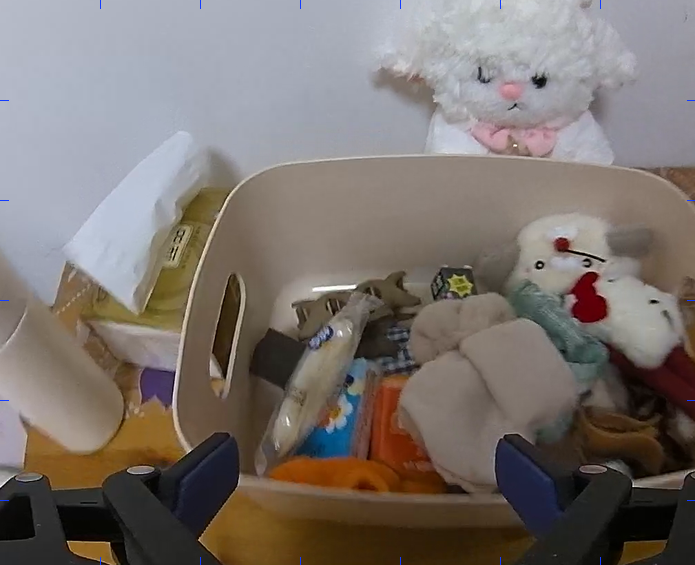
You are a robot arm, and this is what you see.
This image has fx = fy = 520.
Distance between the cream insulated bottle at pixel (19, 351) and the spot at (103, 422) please 10.4 cm
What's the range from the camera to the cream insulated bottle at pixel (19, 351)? 24.3 cm
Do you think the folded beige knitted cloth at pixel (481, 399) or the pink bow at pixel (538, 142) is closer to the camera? the folded beige knitted cloth
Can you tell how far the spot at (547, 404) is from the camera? 23.3 cm
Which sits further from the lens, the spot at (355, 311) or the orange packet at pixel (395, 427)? the spot at (355, 311)
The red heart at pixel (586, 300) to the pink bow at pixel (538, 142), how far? 10.7 cm
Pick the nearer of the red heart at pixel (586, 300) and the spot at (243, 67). the red heart at pixel (586, 300)
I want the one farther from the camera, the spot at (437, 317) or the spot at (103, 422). the spot at (103, 422)
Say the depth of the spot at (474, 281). 33.6 cm
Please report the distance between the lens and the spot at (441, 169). 30.9 cm
